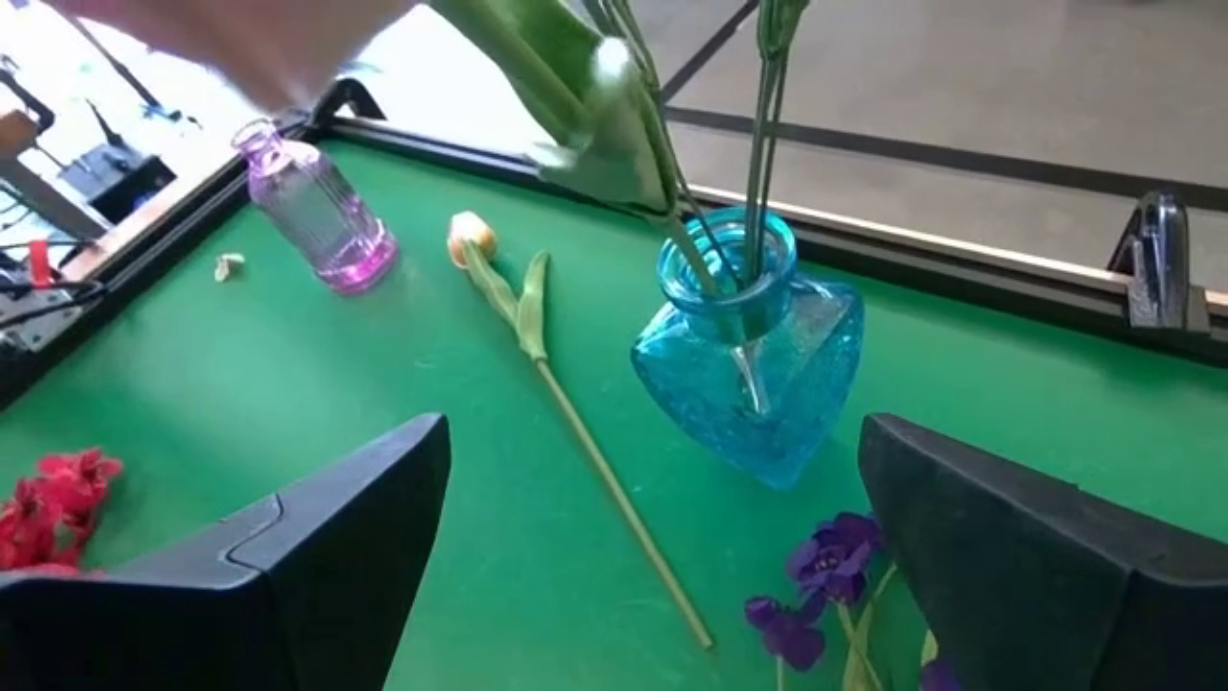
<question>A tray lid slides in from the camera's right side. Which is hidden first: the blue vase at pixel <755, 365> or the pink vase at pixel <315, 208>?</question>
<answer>The blue vase.</answer>
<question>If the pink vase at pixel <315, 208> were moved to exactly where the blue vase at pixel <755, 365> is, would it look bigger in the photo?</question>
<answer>Yes.</answer>
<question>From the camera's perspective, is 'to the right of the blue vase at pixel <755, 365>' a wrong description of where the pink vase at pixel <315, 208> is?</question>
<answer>Yes.</answer>
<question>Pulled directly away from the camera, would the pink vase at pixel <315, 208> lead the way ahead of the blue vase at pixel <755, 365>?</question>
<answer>Yes.</answer>
